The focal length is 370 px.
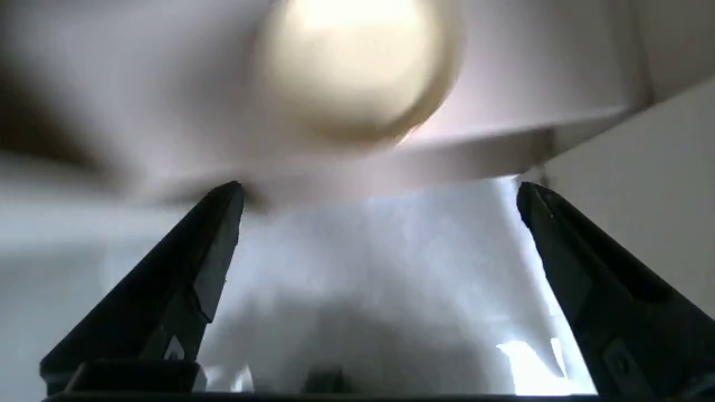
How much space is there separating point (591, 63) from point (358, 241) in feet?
1.662

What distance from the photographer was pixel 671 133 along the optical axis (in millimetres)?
212

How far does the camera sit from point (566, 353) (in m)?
0.629

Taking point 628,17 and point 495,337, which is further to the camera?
point 495,337

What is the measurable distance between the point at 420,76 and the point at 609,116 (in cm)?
14.2

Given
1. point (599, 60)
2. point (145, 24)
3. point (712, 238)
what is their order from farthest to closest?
point (145, 24) > point (599, 60) > point (712, 238)

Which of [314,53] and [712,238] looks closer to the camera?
[712,238]

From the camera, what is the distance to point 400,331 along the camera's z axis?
0.683 meters

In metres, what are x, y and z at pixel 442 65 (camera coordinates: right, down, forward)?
(0.072, -0.109, 0.297)

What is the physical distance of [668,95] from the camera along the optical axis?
0.693 ft

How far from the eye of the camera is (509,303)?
2.145ft

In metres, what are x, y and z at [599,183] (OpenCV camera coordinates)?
(0.202, -0.013, 0.300)

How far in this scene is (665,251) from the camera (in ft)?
0.795

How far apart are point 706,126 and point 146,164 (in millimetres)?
397

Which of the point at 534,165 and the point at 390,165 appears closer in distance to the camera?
the point at 534,165

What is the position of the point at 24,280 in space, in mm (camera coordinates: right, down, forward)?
(-563, 139, 622)

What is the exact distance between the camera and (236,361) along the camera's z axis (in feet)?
2.399

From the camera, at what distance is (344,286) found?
0.707 meters

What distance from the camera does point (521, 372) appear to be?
0.640 m

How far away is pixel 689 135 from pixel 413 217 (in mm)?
509

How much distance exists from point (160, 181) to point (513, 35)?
0.323 meters

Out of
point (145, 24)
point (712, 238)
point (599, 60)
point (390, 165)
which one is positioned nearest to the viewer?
point (712, 238)

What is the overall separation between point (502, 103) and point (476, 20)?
73 millimetres
